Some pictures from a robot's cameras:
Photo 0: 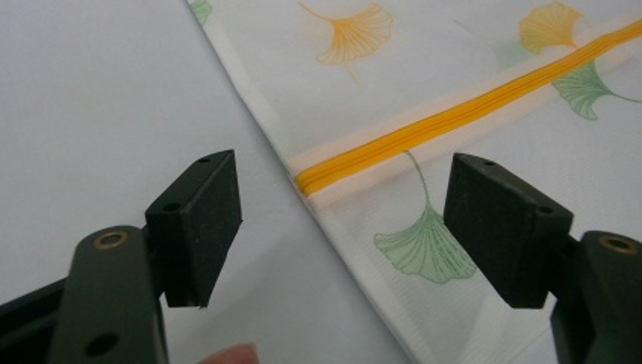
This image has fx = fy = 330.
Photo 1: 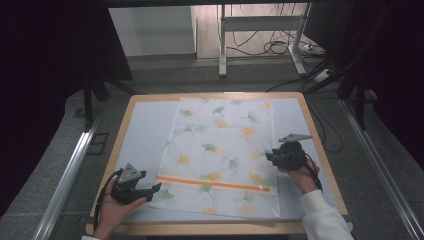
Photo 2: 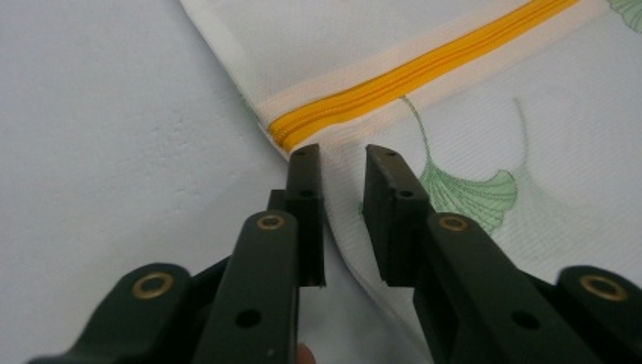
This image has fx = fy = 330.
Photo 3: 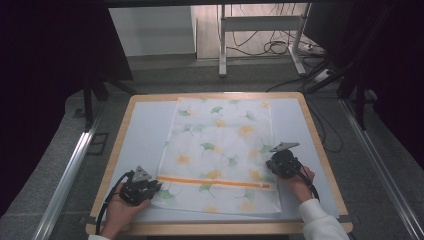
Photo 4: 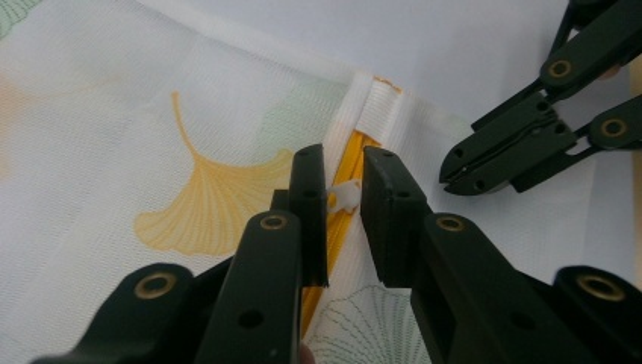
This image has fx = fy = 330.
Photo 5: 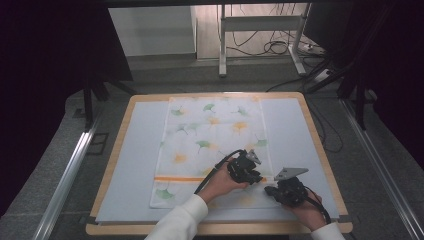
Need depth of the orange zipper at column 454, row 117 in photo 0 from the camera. 184 mm
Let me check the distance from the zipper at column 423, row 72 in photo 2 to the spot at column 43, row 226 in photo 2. 156 mm
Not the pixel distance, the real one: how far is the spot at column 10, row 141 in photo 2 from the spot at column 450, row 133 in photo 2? 170 mm
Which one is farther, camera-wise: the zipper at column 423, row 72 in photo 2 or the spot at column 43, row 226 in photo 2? the zipper at column 423, row 72 in photo 2
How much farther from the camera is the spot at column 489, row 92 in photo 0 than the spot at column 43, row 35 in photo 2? 55 mm
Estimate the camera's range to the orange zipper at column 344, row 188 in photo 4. 106 mm
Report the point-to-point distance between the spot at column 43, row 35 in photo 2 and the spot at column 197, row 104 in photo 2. 73 mm
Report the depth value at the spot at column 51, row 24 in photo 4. 125 mm
